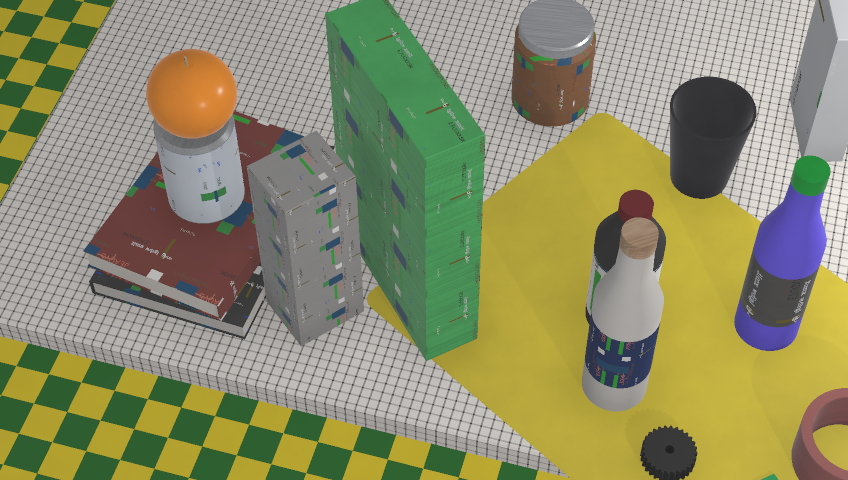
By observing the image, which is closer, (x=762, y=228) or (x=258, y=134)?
(x=762, y=228)

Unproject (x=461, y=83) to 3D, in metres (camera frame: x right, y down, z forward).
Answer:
(0.040, -0.167, 1.694)

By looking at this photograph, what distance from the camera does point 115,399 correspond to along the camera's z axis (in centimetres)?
240.7

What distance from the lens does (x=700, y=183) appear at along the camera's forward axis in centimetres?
157.3

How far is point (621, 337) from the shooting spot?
135.3 centimetres

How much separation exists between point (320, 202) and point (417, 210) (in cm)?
8.8

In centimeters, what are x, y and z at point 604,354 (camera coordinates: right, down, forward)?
(15.7, 10.0, 138.3)

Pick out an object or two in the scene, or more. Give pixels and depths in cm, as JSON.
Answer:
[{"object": "gear", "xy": [668, 453], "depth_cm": 140.4}, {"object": "jar", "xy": [553, 62], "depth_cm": 157.5}]

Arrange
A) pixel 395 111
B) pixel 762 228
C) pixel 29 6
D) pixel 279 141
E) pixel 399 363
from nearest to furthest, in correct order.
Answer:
pixel 395 111 → pixel 762 228 → pixel 399 363 → pixel 279 141 → pixel 29 6

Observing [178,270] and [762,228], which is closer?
[762,228]

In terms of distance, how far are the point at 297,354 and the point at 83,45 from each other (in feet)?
4.989

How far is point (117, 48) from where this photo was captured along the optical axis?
1.727 m

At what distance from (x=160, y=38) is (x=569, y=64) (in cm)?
46.3

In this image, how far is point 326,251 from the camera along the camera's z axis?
140.7 cm

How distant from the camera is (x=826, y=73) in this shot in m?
1.524

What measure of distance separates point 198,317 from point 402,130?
0.342 metres

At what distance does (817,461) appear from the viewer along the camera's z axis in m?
1.363

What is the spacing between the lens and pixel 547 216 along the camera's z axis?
158.5 centimetres
